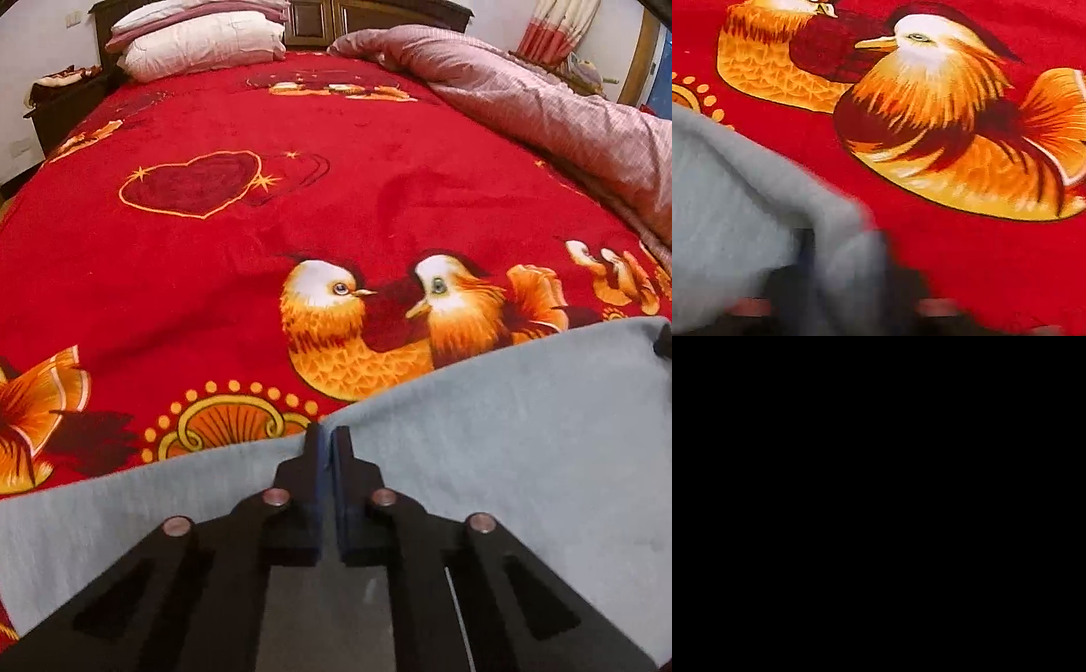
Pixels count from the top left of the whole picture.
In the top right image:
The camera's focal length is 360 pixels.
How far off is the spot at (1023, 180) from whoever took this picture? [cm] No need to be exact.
14 centimeters from the camera.
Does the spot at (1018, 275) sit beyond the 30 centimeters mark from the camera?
no
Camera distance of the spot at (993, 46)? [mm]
I'd estimate 170 millimeters.
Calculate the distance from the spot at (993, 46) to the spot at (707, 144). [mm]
That's roughly 143 millimeters.
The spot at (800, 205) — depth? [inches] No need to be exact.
About 5 inches from the camera.
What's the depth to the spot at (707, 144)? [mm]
125 millimeters.
